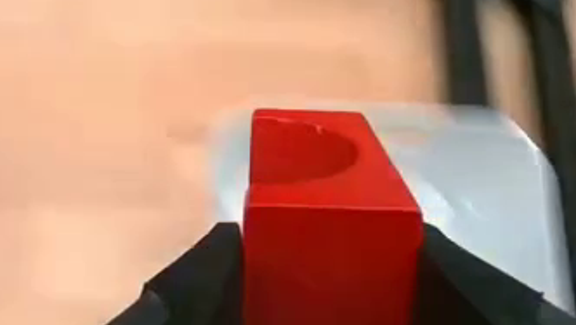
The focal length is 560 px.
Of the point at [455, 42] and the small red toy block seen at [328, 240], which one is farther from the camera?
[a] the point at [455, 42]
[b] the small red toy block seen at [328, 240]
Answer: [a] the point at [455, 42]
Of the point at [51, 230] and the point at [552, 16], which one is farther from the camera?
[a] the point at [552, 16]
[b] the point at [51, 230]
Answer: [a] the point at [552, 16]
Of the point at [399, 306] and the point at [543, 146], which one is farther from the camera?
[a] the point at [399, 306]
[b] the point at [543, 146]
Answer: [b] the point at [543, 146]
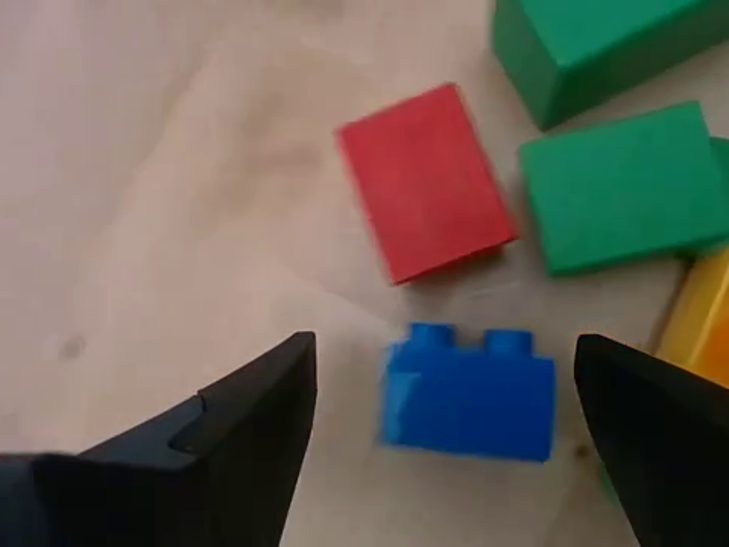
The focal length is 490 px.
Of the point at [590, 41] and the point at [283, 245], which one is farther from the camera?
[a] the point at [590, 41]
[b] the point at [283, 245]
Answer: [b] the point at [283, 245]
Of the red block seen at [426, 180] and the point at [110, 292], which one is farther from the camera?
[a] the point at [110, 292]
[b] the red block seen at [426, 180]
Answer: [a] the point at [110, 292]
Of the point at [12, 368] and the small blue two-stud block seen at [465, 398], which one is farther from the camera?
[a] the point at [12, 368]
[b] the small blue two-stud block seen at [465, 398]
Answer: [a] the point at [12, 368]
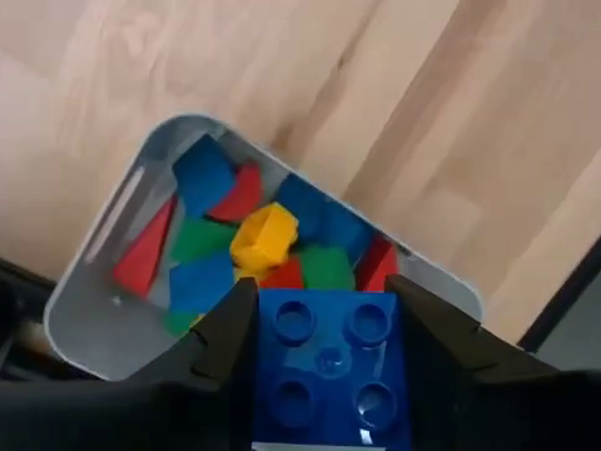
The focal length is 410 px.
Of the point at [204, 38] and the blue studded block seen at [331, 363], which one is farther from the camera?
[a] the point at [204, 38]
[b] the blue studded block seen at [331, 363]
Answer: [a] the point at [204, 38]
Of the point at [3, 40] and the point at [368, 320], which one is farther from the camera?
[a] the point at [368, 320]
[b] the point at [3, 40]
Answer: [b] the point at [3, 40]
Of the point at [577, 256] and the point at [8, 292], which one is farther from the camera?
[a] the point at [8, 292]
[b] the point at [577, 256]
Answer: [b] the point at [577, 256]
